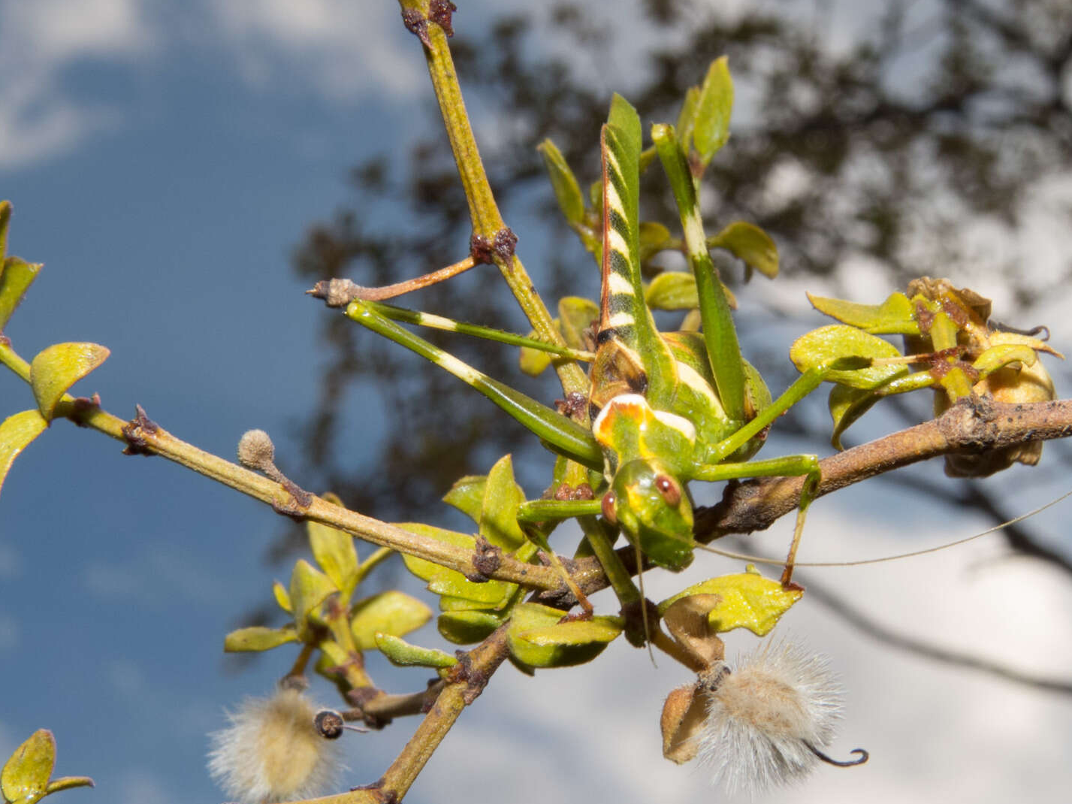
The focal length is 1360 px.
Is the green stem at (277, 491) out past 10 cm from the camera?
No
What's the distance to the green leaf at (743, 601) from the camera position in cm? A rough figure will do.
Approximately 7 cm.
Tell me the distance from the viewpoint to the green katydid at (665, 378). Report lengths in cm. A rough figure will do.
That's 8 cm.
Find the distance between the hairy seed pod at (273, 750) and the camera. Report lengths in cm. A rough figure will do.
It's 9 cm away.
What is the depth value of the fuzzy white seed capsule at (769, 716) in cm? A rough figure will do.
It's about 7 cm away.
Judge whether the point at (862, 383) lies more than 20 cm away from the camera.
No
